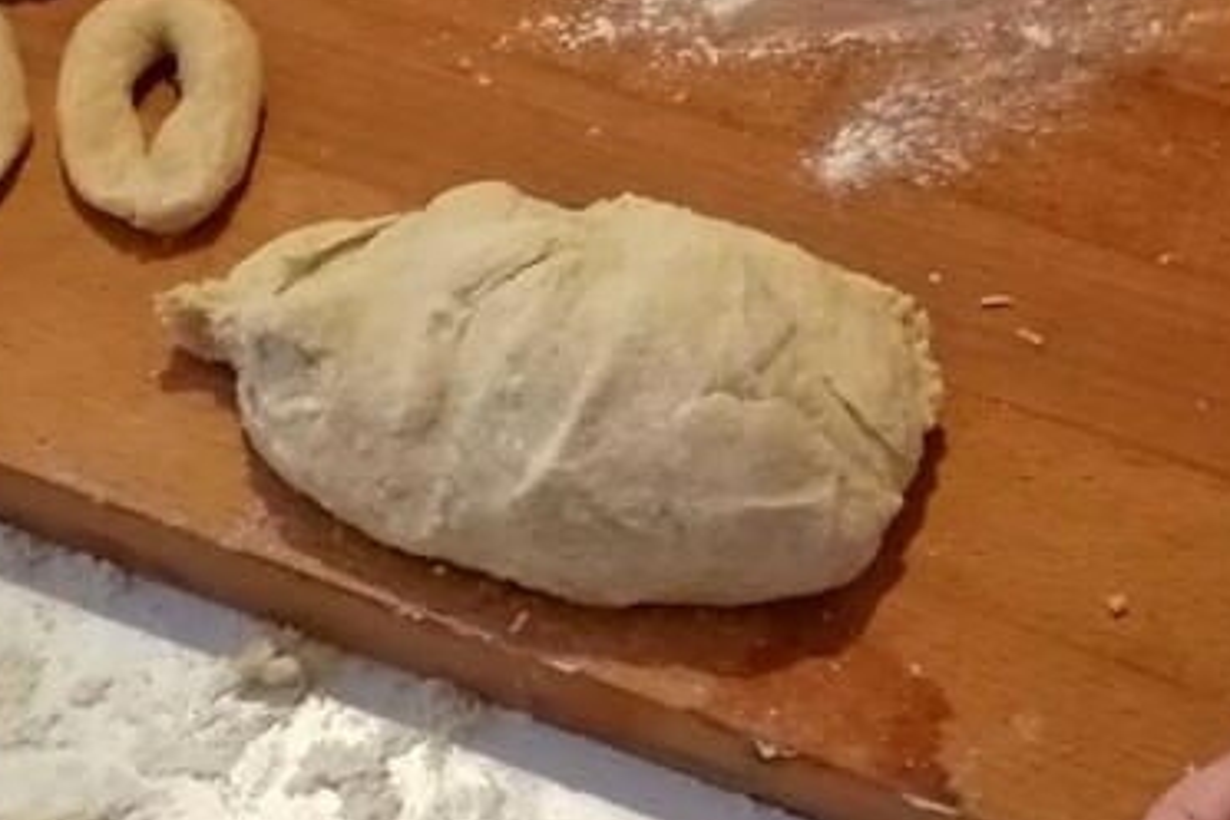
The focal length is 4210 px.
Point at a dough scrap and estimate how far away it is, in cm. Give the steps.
Pixel: (580, 395)
Edge pixels: (170, 322), (917, 448)
Apparent size = sqrt((917 - 170)^2 + (448 - 322)^2) = 758 px
Physical size: about 17.6 cm
Distance from the camera = focal length * physical size / apparent size = 4210 * 17.6 / 758 = 97.8 cm
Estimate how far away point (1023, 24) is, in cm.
109.4
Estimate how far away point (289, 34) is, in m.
1.084
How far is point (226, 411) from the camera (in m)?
1.018
